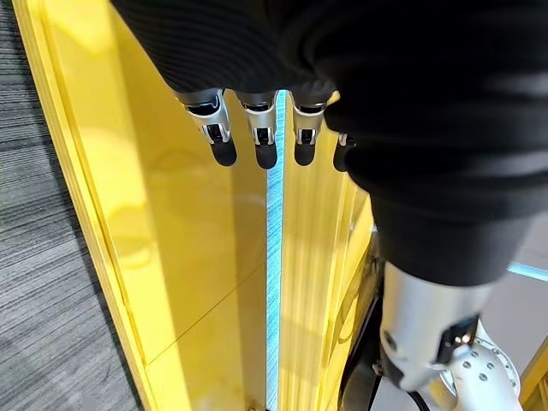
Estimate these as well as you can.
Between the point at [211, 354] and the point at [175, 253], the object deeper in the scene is the point at [211, 354].
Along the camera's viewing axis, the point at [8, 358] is 29 cm out.
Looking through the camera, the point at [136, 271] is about 35 cm away.
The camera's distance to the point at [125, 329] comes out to 37 cm.
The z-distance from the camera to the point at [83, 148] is 27 cm.
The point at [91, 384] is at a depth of 39 cm.
